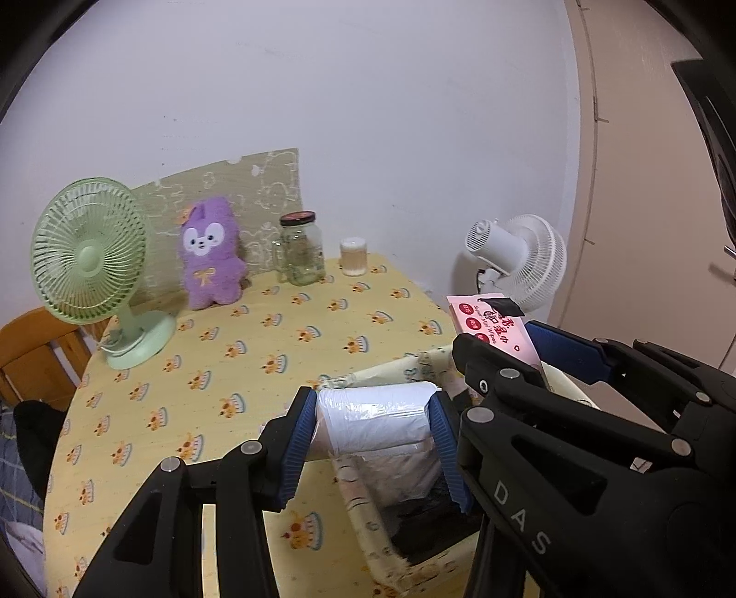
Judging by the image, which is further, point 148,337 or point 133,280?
point 148,337

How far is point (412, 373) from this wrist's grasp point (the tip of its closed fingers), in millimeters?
105

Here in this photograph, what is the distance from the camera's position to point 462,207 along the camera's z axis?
2.438 feet

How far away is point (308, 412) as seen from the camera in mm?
99

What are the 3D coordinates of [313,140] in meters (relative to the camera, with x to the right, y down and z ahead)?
(-0.125, -0.392, 0.517)

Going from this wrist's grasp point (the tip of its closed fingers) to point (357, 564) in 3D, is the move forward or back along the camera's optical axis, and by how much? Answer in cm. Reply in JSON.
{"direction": "forward", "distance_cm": 3.4}

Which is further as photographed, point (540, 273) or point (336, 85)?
point (540, 273)

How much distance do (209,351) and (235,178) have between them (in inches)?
14.39

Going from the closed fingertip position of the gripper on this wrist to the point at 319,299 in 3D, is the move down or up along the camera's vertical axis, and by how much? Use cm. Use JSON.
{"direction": "up", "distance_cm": 7.5}

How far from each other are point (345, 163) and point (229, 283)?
1.193 ft

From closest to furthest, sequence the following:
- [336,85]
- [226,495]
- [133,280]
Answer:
[226,495], [133,280], [336,85]

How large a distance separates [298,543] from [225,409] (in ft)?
0.614

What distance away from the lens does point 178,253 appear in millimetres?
519

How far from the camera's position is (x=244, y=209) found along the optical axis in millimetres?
540

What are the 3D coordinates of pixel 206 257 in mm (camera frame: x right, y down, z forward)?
(-313, -120, 465)

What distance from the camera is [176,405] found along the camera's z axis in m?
0.300

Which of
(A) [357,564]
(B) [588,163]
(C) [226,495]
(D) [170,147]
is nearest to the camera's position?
(C) [226,495]

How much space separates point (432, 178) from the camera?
66.3 cm

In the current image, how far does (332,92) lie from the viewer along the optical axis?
0.466 m

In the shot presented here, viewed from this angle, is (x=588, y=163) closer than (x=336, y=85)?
No

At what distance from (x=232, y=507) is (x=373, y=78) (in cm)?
73.5

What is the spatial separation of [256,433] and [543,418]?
0.956 ft

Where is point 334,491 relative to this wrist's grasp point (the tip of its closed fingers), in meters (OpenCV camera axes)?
(-0.033, 0.121, 0.093)

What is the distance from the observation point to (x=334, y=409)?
0.366 feet

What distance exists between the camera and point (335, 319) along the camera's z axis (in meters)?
0.456

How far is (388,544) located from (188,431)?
27.6 centimetres

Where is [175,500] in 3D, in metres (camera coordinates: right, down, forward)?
(-0.048, 0.044, 0.046)
